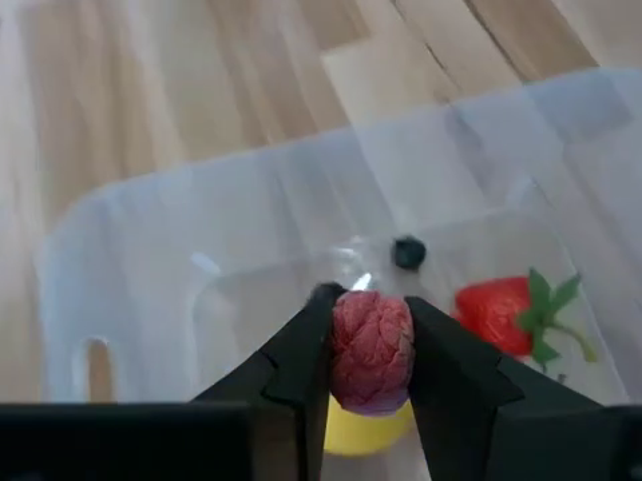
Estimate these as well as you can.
The distance from the camera to point (39, 286) is 20.5 cm.
The distance from the camera to point (296, 40) is 23.4 cm.
The distance from the camera to point (488, 92) is 21.2 cm.
The distance from the camera to point (175, 293) is 19.6 cm.
The distance from the camera to point (607, 229) is 18.4 cm.
The distance from the camera to point (539, 199) is 19.2 cm.
The depth of point (470, 278) is 18.4 cm.
